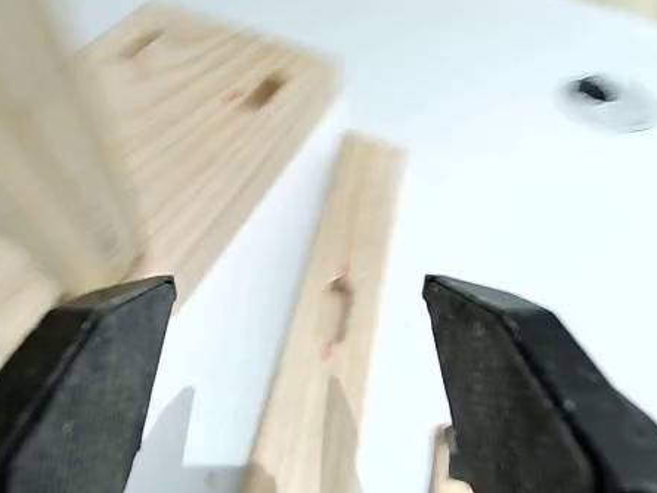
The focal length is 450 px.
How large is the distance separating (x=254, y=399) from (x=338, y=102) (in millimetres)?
193

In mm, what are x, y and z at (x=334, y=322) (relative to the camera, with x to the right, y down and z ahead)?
(2, 31, 182)

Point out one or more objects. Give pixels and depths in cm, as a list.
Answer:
- loose leg (328, 350): 17.7 cm

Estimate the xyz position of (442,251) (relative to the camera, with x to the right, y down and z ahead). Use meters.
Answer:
(0.057, 0.003, 0.232)

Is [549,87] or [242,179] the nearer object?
[242,179]

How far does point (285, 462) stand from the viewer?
0.511 feet

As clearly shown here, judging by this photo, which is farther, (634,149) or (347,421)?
(634,149)

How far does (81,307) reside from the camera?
0.07m

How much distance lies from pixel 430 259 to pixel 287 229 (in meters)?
0.07

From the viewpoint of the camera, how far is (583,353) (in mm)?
66

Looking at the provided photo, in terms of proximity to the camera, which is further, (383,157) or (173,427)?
(383,157)

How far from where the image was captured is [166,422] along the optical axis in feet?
0.57

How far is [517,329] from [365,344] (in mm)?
113

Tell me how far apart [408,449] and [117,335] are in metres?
0.14

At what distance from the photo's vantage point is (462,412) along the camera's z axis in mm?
85

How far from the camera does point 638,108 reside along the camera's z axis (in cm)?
31.0

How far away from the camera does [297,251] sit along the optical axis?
8.82 inches

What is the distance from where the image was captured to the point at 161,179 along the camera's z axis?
21.2 cm
